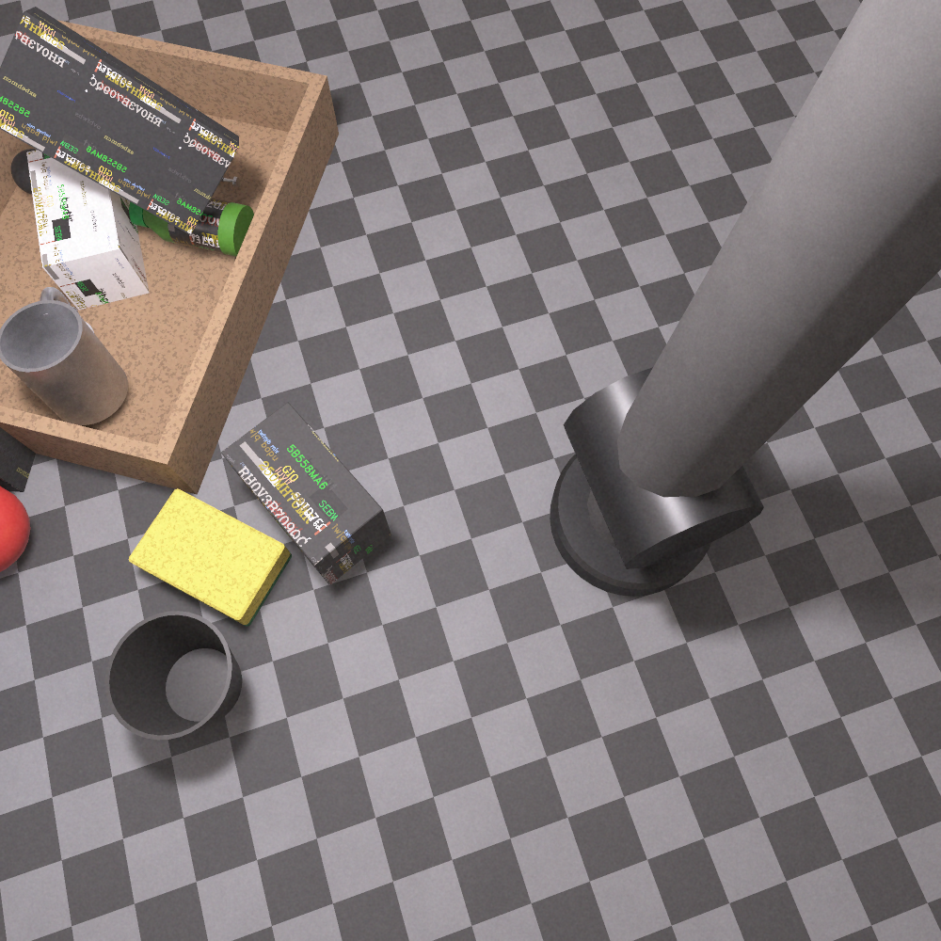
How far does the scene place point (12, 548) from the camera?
2.147 ft

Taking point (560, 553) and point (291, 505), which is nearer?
point (291, 505)

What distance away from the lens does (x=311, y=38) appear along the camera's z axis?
2.913ft

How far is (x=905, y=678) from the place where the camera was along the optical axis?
2.166 ft

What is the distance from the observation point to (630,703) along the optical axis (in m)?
0.653

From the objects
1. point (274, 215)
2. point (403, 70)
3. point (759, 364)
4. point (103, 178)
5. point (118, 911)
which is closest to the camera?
point (759, 364)

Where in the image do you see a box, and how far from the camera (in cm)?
[309, 492], 63.5 cm

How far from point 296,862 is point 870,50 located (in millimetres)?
608

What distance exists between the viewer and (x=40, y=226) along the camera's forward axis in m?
0.717

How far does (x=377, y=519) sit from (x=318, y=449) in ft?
0.238

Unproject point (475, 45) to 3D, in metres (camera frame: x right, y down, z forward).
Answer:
(0.006, -0.454, 0.884)

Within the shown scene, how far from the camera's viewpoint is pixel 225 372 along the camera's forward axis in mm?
708

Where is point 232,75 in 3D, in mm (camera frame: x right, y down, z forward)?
(-226, -375, 787)

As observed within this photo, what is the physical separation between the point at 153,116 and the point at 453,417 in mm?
344

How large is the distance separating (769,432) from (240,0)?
793mm

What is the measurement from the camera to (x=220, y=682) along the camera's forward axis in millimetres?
655

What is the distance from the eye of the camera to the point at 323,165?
0.821 meters

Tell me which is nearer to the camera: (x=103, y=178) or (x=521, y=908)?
(x=521, y=908)
